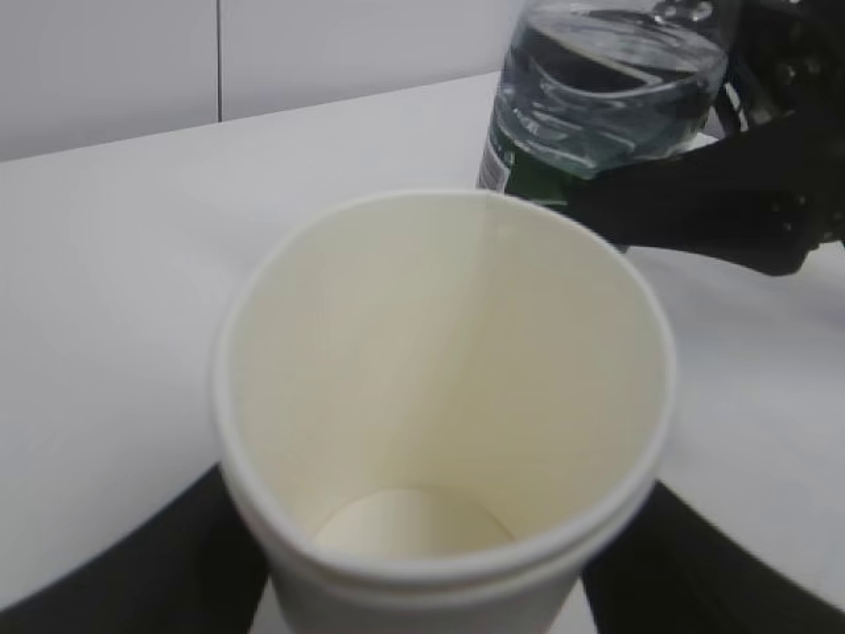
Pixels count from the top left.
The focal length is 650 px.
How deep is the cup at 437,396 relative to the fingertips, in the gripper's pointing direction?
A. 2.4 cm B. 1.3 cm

A

